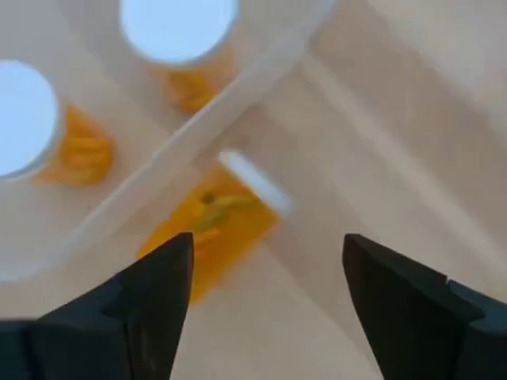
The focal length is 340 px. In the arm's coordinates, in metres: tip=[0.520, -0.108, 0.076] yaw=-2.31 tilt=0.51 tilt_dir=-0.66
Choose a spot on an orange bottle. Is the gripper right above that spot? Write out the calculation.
Orange bottle: at (210, 223)
Where the gripper would land: (261, 244)
Gap right in the image ≈ -0.024 m
Gap up in the image ≈ 0.011 m
Image right, in the arm's axes = (cos(yaw), sin(yaw)) = (cos(-2.31), sin(-2.31)) = (-0.674, -0.739)
Image up, in the arm's axes = (-sin(yaw), cos(yaw)) = (0.739, -0.674)
Move = gap right × image right + gap up × image up = -0.024 × (-0.674, -0.739) + 0.011 × (0.739, -0.674) = (0.024, 0.010) m
New position = tip + move = (0.520, -0.108) + (0.024, 0.010) = (0.544, -0.098) m
Distance to move = √(0.024² + 0.010²) = 0.026 m
Lined up (within 0.02 m)? 0.026 ≥ 0.02, so no
